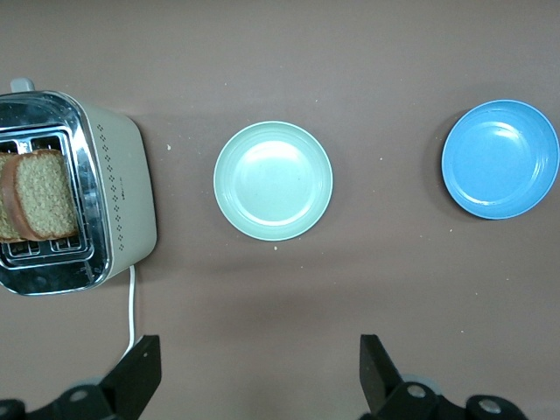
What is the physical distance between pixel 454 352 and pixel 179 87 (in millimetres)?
685

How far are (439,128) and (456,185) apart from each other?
0.102 metres

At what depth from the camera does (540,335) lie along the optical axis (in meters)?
0.622

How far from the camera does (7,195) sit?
0.368 m

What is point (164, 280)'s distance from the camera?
61.0 centimetres

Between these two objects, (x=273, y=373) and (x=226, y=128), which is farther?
(x=273, y=373)

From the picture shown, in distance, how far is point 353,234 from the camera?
1.970 ft

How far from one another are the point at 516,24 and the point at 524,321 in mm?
519

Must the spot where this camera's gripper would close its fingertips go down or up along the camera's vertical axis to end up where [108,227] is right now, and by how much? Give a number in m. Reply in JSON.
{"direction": "up", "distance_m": 0.045}

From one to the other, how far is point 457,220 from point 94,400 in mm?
616

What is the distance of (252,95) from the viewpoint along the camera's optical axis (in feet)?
1.878

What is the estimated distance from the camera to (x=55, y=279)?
0.423 metres

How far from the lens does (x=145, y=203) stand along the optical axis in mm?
545

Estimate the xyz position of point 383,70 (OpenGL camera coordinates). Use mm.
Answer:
(170, 241, -568)

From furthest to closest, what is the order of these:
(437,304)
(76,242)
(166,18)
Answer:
(437,304), (166,18), (76,242)

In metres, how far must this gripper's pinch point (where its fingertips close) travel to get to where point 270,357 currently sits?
0.507

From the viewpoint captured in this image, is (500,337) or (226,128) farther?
(500,337)

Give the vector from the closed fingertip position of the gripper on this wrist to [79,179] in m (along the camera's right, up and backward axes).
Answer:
(-0.238, 0.103, -0.245)

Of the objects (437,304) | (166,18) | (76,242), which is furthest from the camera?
(437,304)

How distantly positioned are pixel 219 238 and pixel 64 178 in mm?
261

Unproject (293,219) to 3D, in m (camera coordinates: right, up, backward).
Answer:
(0.018, -0.009, -0.588)

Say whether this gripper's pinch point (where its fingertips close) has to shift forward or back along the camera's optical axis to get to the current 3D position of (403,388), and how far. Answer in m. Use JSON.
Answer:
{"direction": "back", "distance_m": 0.058}

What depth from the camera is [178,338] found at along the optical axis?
24.53 inches

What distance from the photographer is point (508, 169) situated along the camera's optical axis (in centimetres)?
57.9

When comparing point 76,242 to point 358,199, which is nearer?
point 76,242

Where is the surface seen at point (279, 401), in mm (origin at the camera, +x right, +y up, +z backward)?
(-6, -355, -638)

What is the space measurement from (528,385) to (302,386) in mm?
425
